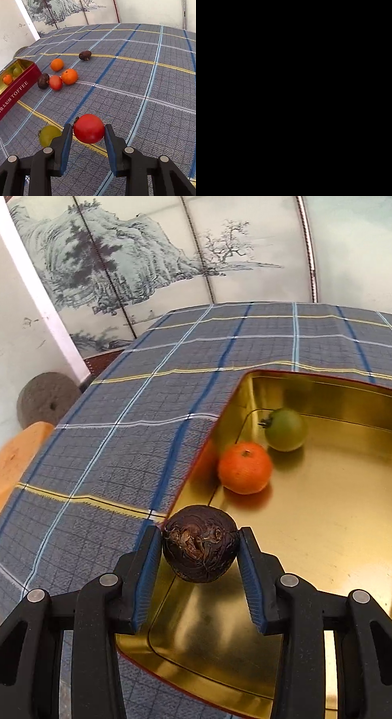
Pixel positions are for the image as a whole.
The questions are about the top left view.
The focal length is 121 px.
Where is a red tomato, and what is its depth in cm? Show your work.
Position in the image: (89, 128)
Edges: (87, 113), (90, 144)
Apparent size = sqrt((90 - 87)**2 + (144 - 113)**2) = 31 px
True size ~ 3.1 cm
Depth = focal length * true size / apparent size = 121 * 3.1 / 31 = 12.1 cm
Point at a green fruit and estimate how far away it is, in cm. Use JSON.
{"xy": [49, 135], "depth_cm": 16.0}
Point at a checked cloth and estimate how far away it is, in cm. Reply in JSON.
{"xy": [167, 90], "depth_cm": 18.4}
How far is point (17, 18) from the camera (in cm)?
135.6
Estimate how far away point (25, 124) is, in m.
0.227
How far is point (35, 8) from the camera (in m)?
1.242
